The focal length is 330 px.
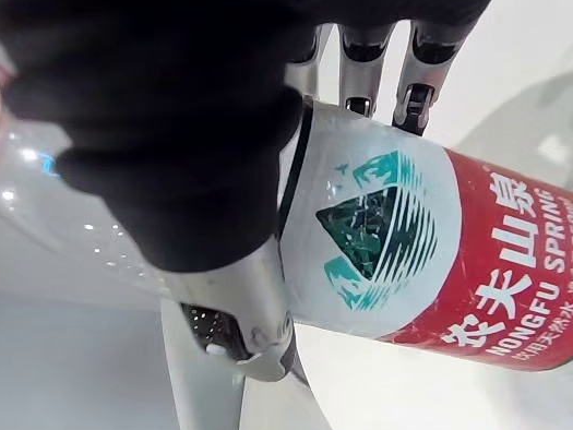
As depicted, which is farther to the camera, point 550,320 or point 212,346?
point 550,320

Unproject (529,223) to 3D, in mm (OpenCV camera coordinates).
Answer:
(77, 3, 100)

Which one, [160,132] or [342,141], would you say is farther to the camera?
[342,141]

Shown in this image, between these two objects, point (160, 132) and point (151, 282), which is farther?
point (151, 282)

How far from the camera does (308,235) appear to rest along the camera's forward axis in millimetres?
90

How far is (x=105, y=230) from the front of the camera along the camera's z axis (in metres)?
0.077

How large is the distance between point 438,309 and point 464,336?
0.055 feet

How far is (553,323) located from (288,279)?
0.321 feet

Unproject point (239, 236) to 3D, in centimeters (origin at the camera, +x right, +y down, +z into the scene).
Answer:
(-0.9, 0.4, 6.6)

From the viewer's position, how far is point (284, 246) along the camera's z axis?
92 millimetres

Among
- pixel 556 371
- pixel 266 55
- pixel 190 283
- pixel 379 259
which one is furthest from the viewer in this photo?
pixel 556 371

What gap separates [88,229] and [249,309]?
0.137 feet

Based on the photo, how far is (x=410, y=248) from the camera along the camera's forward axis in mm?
93

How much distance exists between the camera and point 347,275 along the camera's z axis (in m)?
0.094

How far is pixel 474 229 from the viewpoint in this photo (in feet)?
0.310

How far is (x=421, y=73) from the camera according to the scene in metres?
0.114

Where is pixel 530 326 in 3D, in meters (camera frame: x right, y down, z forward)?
(0.085, 0.039, 0.111)

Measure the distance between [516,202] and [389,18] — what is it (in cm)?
7.3

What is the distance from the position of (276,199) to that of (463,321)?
78mm

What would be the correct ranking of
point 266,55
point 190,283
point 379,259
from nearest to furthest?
point 266,55
point 190,283
point 379,259

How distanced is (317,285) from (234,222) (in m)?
0.041

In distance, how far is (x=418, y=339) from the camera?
0.353 feet

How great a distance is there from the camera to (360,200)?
3.38 inches
